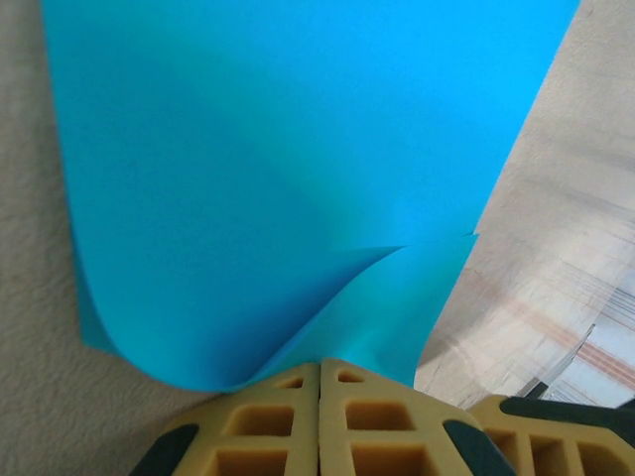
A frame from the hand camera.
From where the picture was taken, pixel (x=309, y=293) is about 7.6 cm away.
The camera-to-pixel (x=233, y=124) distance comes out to 4.9 cm.
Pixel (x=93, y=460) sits 6.2 cm from the camera.
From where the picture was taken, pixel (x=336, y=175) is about 6.6 cm away.
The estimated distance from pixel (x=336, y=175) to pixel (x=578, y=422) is 9.6 cm.
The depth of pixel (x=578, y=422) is 10.1 cm.
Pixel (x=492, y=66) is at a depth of 7.9 cm.
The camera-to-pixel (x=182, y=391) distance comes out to 6.8 cm.
